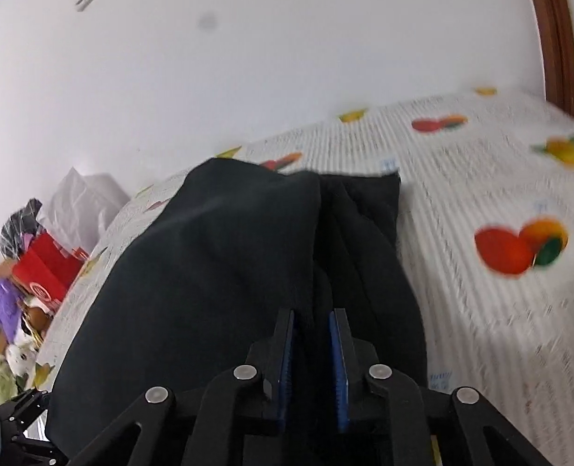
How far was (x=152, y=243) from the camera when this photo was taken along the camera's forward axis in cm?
22.8

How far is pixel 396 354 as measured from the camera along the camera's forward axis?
12.5 cm

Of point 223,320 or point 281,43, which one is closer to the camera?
point 223,320

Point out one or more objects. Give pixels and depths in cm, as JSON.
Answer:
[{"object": "garment", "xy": [220, 261], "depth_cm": 18.4}]

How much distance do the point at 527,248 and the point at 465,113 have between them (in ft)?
0.866

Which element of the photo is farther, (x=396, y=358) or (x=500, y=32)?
(x=500, y=32)

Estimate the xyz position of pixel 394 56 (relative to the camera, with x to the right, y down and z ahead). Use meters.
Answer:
(0.171, -0.296, 0.390)

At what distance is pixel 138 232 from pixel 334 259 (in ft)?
1.348

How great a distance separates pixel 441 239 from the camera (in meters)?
0.199

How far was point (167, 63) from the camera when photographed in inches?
17.61

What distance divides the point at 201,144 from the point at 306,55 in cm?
27.2

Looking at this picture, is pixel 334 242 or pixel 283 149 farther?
pixel 283 149

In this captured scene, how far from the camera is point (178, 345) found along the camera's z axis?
0.157m

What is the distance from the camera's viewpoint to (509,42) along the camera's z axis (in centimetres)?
30.7

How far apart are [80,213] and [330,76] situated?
653mm

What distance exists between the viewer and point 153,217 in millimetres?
475

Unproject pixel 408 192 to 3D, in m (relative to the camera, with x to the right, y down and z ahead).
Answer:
(0.114, -0.039, 0.255)

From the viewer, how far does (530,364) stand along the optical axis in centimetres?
10.4
